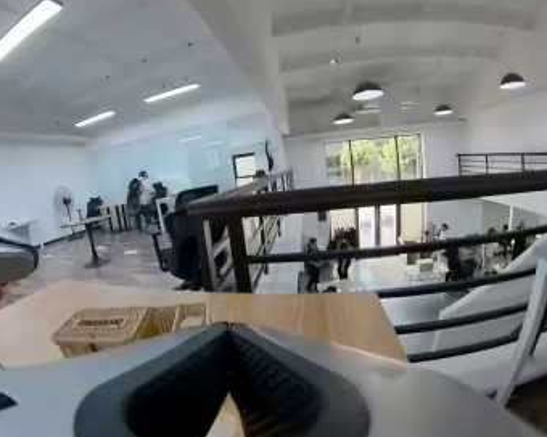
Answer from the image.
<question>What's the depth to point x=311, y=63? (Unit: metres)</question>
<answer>5.16 m</answer>
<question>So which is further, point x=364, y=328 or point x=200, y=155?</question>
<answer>point x=200, y=155</answer>
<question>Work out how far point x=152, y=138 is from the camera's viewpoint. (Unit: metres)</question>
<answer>5.73 m</answer>
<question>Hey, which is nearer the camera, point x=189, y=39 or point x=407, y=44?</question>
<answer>point x=189, y=39</answer>
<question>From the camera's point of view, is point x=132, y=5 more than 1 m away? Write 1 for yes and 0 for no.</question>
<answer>1</answer>
